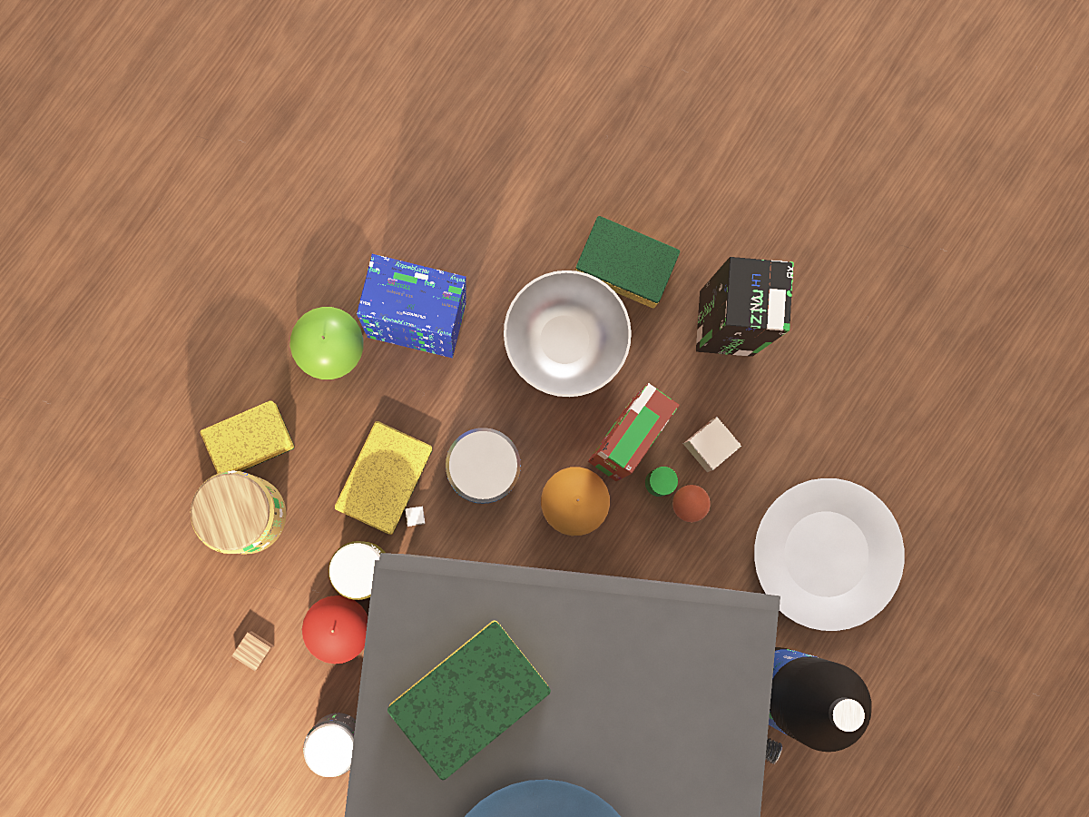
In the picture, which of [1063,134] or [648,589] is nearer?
[648,589]

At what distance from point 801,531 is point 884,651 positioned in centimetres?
16.7

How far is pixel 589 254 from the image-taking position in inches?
65.69

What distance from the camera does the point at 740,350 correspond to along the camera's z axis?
1671 mm

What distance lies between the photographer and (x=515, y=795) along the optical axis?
1111 millimetres

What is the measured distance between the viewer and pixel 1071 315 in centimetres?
173.3

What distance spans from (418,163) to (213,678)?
0.64 metres

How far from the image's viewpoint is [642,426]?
5.015 ft

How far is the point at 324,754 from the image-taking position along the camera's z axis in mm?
1539

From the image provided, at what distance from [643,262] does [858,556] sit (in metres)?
0.42

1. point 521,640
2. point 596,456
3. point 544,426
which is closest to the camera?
point 521,640

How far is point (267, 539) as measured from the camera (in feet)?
5.17

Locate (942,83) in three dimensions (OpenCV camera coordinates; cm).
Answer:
(48.0, -39.2, 175.4)

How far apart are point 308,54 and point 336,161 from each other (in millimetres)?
132

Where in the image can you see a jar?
(238, 513)

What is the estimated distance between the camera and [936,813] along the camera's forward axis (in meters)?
1.67

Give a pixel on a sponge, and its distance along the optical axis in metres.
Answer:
[468,700], 1.105 metres

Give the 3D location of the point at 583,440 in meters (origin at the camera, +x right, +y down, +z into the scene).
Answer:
(0.046, 0.037, 1.687)

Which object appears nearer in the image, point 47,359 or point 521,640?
point 521,640
